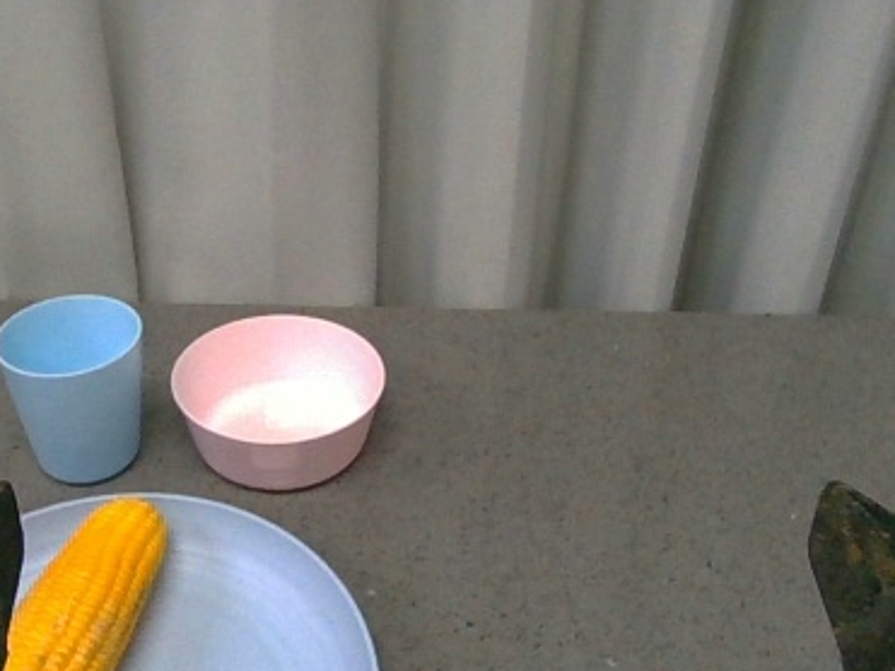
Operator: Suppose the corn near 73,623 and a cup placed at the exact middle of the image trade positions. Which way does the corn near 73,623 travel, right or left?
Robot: right
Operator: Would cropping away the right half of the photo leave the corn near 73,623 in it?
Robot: yes
